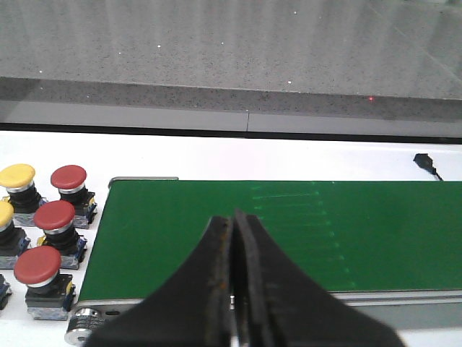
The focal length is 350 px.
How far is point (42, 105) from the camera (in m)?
0.570
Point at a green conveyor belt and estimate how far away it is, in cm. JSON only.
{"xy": [356, 235], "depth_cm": 37.4}
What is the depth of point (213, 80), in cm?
57.2
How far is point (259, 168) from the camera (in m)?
0.559
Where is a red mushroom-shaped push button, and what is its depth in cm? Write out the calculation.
Pixel: (37, 265)
Endpoints: (37, 247), (37, 286)
Size in the image = 286 - 247 = 39 px
Actual size ≈ 3.5 cm
Distance = focal length × actual size / size in the image = 350 × 3.5 / 39 = 31.4 cm
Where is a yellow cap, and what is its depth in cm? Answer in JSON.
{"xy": [18, 175], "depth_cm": 40.1}
